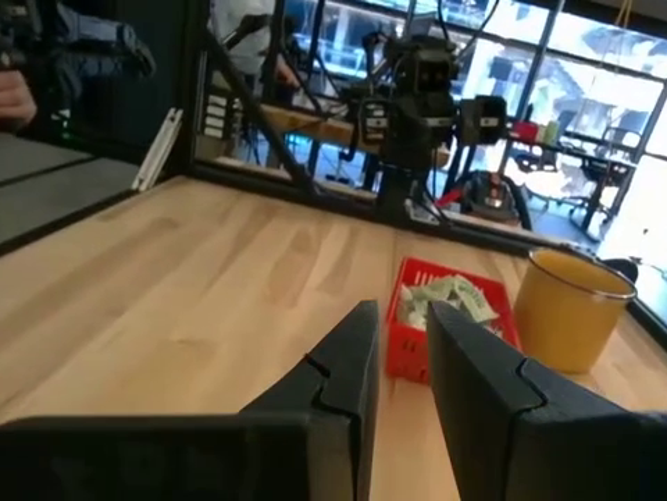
**Which one is less deep in the scene, the point at [118, 234] or the point at [371, 338]? Tell me briefly.**
The point at [371, 338], I think.

**I want to know how far the point at [384, 365] is from the camera. Tell me briefly.**
Close to 395 millimetres.

**How far into the scene is the point at [449, 215], counting from the camera? Answer in a sentence.**
The depth is 819 millimetres.

